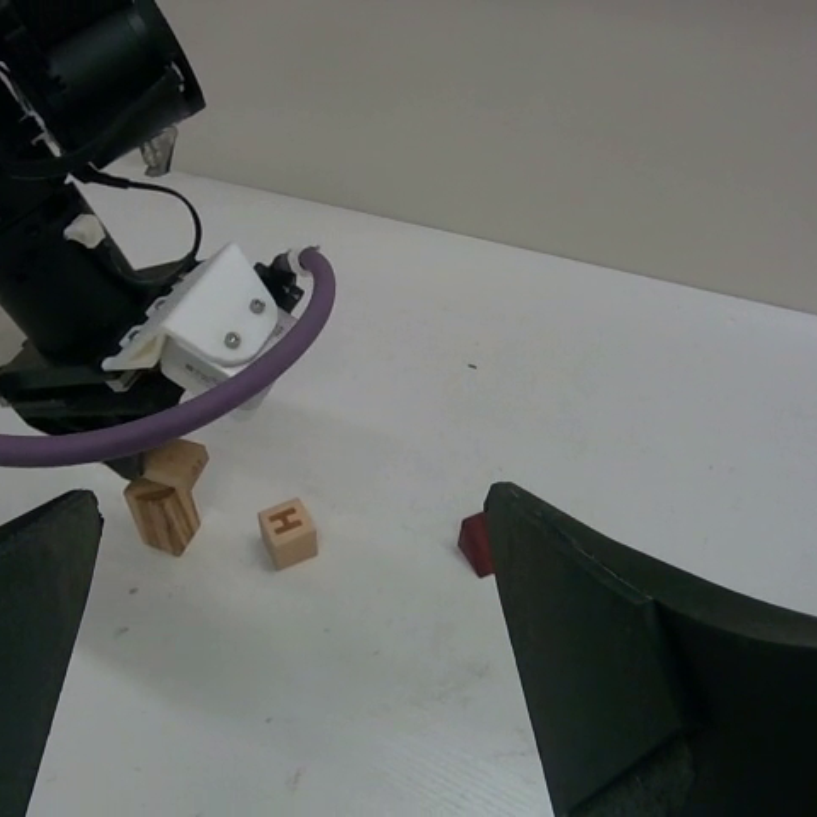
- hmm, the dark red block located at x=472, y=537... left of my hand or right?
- Right
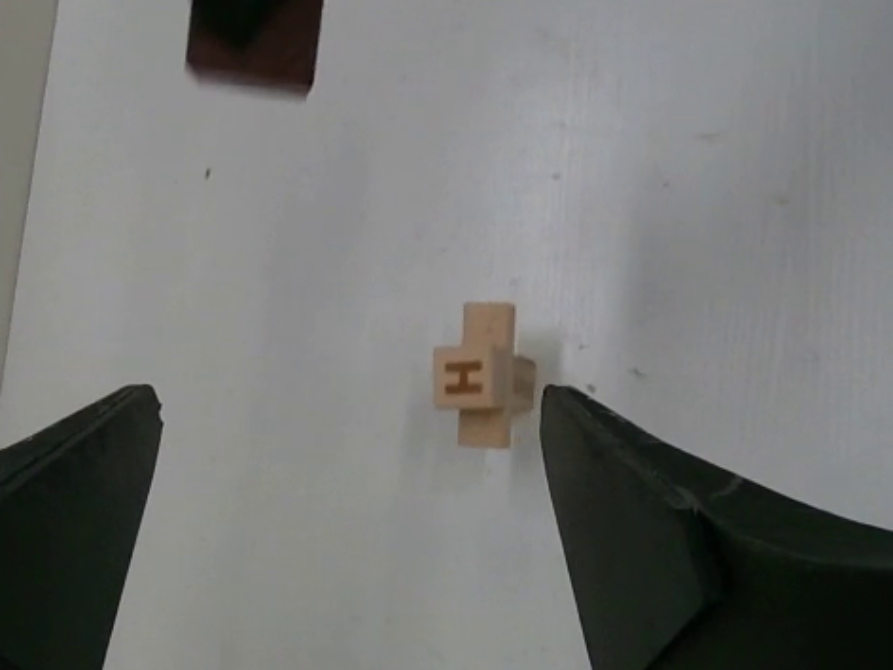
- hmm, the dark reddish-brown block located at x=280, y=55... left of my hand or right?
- Left
